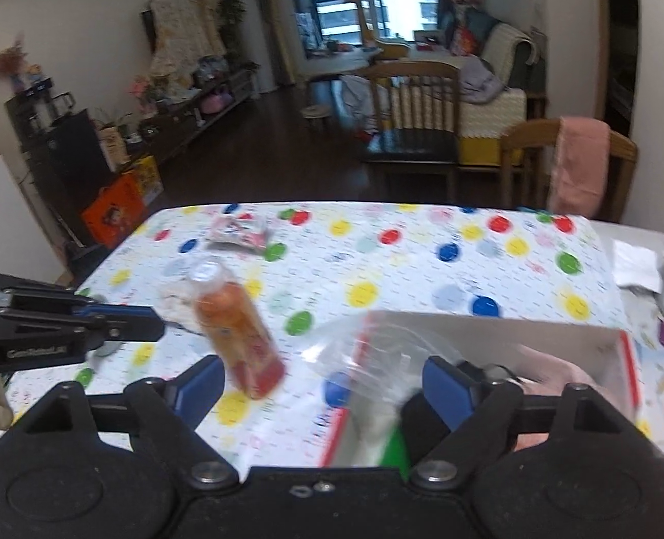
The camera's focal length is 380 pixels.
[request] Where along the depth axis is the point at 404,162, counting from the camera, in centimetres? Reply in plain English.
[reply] In this image, the depth of the point at 404,162 is roughly 155.1 cm.
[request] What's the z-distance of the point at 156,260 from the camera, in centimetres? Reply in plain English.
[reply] The depth of the point at 156,260 is 71.9 cm.
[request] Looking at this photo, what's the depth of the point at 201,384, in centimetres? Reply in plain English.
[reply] From the viewpoint of this photo, the point at 201,384 is 11.2 cm away.
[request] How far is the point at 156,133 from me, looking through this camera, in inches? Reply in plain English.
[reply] The estimated depth of the point at 156,133 from the camera is 112.2 in.
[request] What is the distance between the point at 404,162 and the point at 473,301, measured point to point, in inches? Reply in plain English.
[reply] Measured point to point, the point at 404,162 and the point at 473,301 are 45.7 in apart.
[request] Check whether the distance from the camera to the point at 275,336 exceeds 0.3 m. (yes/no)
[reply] yes
